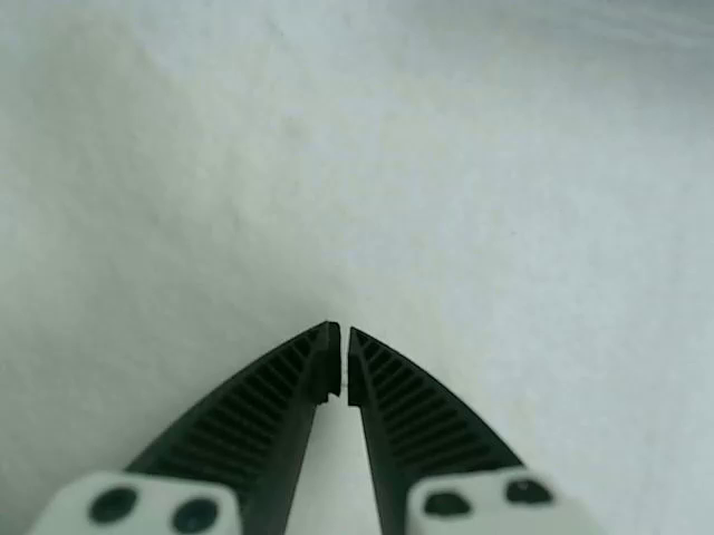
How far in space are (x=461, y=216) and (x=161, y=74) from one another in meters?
0.094

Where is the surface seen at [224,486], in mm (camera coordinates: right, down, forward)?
(-22, 34, 79)

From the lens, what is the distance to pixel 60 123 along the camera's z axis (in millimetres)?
141

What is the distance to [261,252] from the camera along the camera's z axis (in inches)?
5.48

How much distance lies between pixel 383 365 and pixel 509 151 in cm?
7.4

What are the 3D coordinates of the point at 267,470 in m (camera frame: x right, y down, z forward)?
(-0.016, 0.033, 0.082)

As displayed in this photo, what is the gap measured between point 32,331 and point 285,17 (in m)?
0.112

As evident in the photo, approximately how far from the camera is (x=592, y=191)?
0.144 metres

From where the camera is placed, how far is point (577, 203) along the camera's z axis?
144mm

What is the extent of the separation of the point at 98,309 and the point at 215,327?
32mm

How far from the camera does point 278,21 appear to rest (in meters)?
0.146

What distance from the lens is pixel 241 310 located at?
0.138 meters

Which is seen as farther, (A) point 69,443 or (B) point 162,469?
(A) point 69,443

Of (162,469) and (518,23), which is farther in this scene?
(518,23)

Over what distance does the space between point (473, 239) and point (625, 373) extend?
56mm

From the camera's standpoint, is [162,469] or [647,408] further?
[647,408]

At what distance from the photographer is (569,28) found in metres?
0.149

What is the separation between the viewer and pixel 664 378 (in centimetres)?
14.0

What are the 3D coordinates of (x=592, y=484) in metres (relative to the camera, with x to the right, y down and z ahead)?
(0.060, 0.058, 0.136)

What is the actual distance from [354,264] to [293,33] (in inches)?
2.73

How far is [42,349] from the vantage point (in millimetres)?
135
